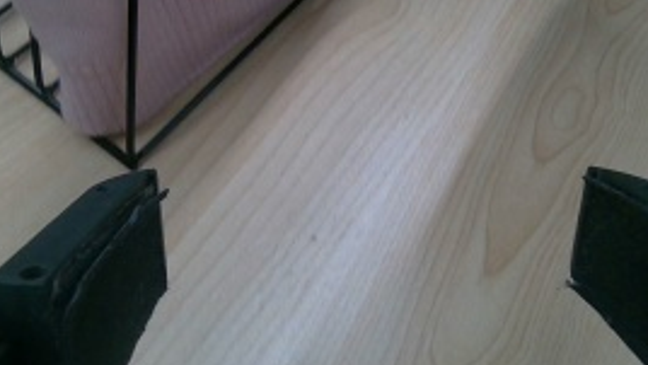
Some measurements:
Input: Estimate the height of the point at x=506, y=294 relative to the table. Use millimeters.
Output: 0 mm
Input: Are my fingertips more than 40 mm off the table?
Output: Yep
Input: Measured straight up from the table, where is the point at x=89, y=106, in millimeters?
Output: 26 mm
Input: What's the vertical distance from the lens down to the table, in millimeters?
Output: 200 mm
